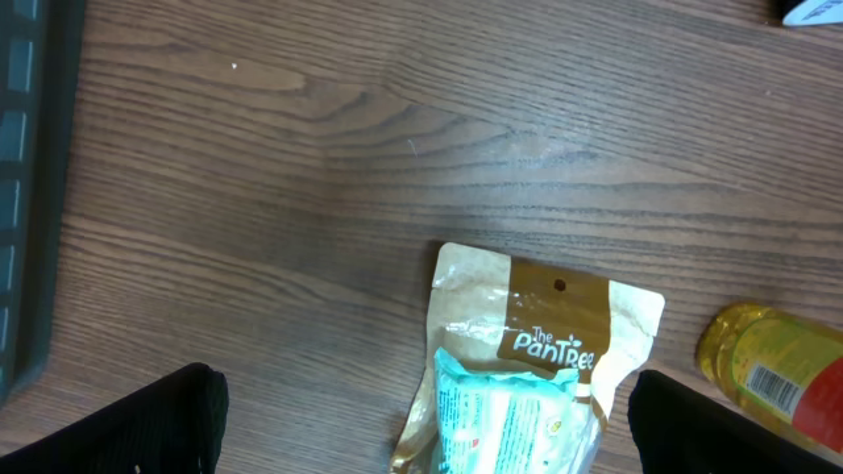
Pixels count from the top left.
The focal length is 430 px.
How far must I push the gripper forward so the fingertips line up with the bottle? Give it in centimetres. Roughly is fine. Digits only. 11
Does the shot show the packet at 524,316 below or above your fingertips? above
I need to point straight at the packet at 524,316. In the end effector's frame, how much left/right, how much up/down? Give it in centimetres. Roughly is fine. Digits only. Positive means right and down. 6, 7
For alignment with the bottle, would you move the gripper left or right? right
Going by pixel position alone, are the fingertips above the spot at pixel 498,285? no
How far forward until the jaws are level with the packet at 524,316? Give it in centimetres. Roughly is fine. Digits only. 13
